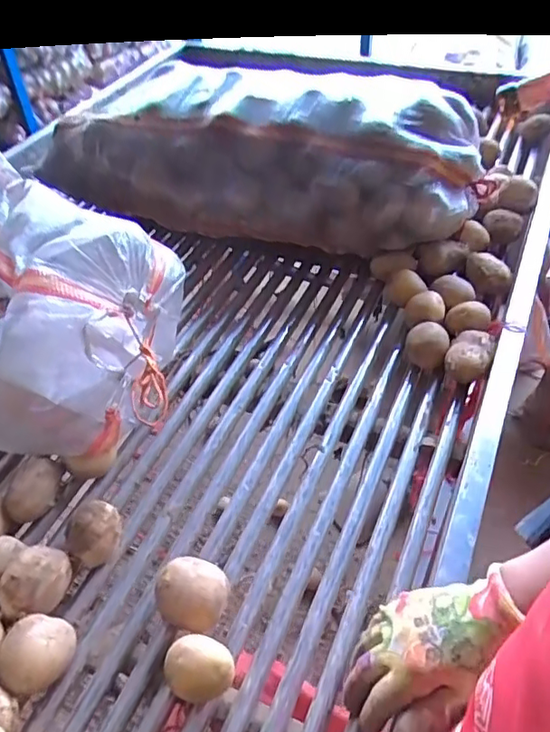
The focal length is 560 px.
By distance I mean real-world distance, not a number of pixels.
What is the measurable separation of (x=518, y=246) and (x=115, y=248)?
625 millimetres

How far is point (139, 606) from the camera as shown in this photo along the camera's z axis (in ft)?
1.732

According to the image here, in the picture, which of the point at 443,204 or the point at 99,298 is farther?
the point at 443,204

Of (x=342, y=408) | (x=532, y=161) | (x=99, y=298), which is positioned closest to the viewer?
(x=99, y=298)

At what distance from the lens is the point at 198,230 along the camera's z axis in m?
0.902

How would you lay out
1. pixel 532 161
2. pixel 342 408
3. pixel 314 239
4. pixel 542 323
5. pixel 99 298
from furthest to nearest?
1. pixel 542 323
2. pixel 532 161
3. pixel 314 239
4. pixel 342 408
5. pixel 99 298

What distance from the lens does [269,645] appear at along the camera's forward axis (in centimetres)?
50.2

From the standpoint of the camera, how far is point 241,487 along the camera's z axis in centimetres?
59.8

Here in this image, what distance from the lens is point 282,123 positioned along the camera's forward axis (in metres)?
0.800

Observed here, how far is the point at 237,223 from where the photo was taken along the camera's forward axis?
2.768ft

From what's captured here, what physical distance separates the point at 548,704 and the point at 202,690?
0.316 meters

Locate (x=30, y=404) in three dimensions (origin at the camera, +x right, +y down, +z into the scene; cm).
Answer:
(-27.1, 4.3, 61.9)

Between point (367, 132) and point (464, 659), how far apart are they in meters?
0.653

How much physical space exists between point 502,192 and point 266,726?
0.795m

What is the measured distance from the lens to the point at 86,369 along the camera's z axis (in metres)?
0.603

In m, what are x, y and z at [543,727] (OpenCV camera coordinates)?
(0.103, 0.139, 0.214)

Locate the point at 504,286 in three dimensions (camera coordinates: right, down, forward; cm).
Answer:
(31.6, -10.9, 77.1)

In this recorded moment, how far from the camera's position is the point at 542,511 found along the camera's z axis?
0.468 metres

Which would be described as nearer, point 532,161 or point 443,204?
point 443,204

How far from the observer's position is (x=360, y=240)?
828 millimetres

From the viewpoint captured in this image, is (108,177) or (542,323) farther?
(542,323)

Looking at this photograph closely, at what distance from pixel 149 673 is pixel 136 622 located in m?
0.050

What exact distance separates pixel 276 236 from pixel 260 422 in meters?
0.328
